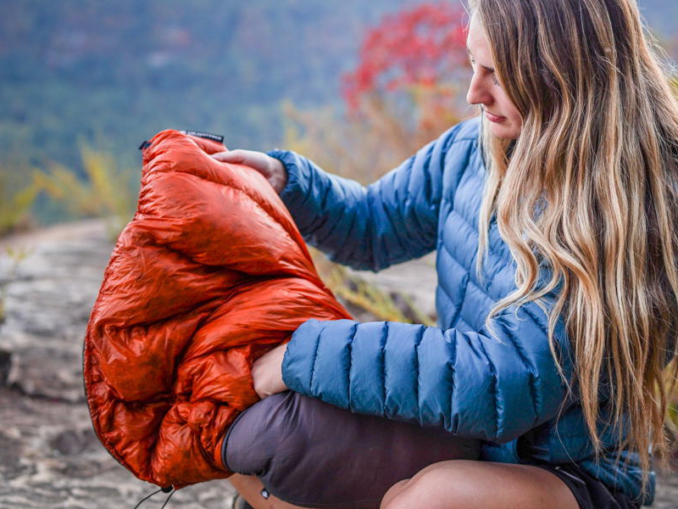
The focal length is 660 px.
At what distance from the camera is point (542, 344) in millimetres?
1043

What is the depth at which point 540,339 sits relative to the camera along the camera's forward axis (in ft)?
3.43

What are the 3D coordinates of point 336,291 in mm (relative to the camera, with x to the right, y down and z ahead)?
(-10, 148, 2637)

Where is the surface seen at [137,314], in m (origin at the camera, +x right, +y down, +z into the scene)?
(-0.35, 0.11, 1.17)

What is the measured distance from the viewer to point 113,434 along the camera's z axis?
3.97 feet

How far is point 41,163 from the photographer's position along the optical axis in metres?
11.2

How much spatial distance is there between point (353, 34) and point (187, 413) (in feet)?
45.0

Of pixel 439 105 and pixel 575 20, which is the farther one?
pixel 439 105

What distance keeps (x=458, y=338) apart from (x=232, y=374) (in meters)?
0.40

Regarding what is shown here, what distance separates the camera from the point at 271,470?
114cm

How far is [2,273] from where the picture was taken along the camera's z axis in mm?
3622

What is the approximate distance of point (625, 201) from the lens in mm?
1116

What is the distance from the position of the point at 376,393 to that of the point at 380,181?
739 millimetres

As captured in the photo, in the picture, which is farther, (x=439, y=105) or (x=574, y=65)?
(x=439, y=105)

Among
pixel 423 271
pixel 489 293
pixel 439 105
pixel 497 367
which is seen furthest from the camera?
pixel 439 105

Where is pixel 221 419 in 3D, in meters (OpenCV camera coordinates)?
(-0.20, 0.29, 1.15)

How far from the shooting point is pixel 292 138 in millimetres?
4977

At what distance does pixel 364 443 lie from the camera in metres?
1.15

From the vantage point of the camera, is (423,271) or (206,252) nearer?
(206,252)

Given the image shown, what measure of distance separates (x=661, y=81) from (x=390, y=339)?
2.27 feet

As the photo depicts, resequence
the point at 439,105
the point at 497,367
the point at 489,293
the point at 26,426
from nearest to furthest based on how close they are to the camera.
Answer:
the point at 497,367
the point at 489,293
the point at 26,426
the point at 439,105

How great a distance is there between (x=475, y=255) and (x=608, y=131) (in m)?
0.34

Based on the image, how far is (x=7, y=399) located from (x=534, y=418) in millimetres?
2130
